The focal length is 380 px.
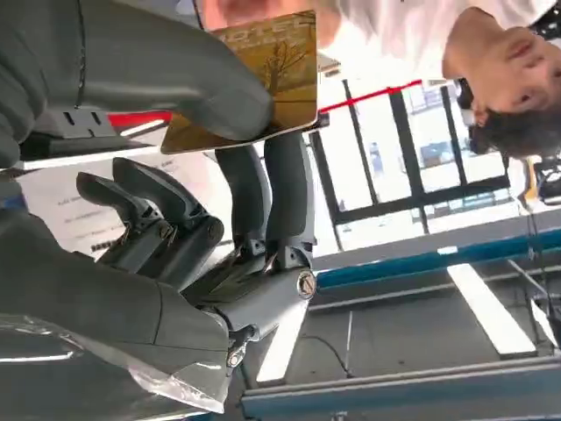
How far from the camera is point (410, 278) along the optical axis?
3721mm

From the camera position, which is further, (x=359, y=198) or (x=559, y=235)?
(x=359, y=198)

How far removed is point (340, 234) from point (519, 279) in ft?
7.187

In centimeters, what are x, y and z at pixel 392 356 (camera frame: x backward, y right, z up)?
(-318.1, 93.5, -122.4)

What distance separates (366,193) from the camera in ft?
16.253

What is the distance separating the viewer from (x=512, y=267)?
345.0 centimetres

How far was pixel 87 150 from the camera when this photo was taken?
3.131 feet

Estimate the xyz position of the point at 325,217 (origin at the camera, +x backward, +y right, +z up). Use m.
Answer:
(-5.113, 0.602, -0.090)

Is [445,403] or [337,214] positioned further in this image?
[337,214]

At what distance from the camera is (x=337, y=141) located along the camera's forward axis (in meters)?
4.941

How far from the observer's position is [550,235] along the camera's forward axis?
10.633 ft

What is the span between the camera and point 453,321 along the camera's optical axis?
3303 mm

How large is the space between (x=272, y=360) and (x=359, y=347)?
1.067m

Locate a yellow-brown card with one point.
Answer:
(291, 77)

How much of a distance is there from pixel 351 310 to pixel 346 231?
1413 mm

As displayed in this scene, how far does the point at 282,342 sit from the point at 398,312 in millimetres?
1348

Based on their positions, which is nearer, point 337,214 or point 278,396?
point 278,396

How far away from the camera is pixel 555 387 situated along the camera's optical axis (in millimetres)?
1789
